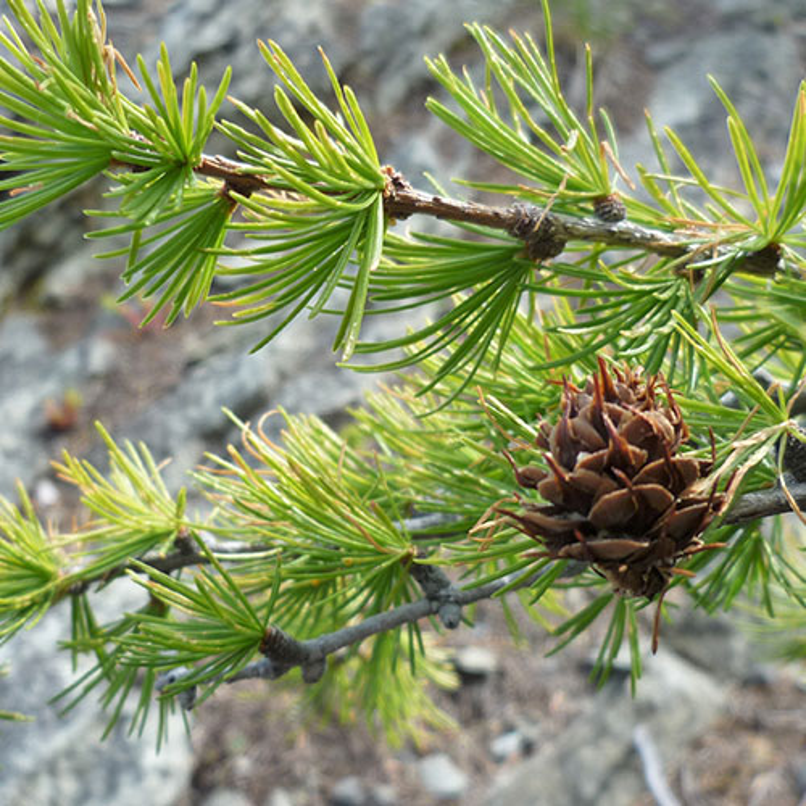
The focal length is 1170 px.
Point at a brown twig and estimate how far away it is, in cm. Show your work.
Position in the image: (505, 218)
Opposite edges: (195, 170), (776, 261)
Apparent span = √((776 - 195)² + (261 - 170)²) = 588 px
Real span ≈ 8.5 cm
Distance = focal length · real span / apparent span = 1170 · 8.5 / 588 = 16.9 cm
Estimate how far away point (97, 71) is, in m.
0.148
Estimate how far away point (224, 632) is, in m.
0.179
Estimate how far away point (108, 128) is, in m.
0.146
